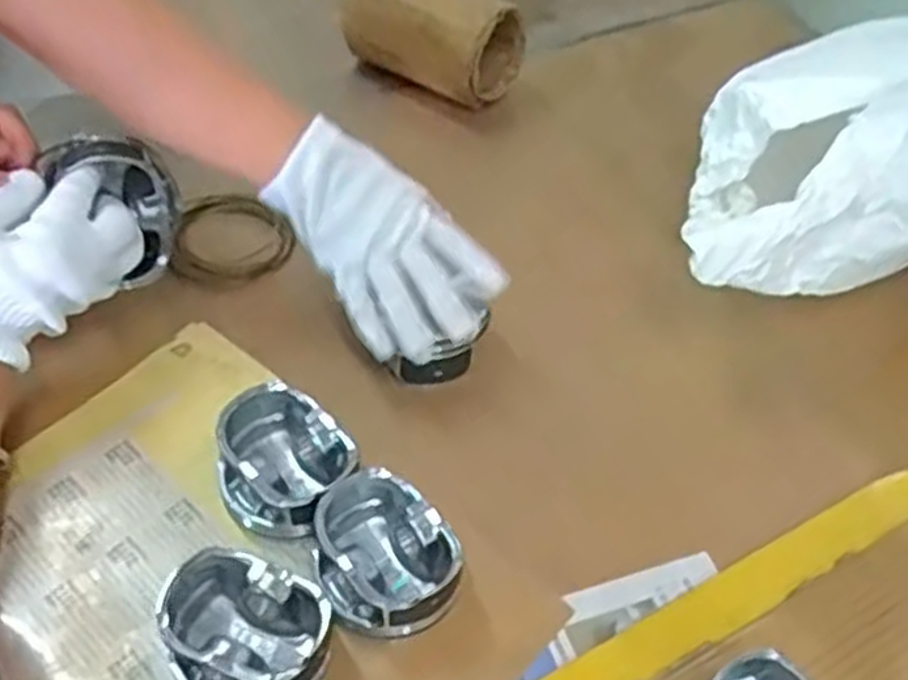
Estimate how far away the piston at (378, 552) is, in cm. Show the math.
Opposite edges: (383, 468), (383, 638)
True span ≈ 9.6 cm
Apparent span = 638 − 468 = 170 px
Focal length ≈ 950 px
Distance from the camera = focal length × true span ÷ apparent span = 950 × 9.6 ÷ 170 = 53.6 cm
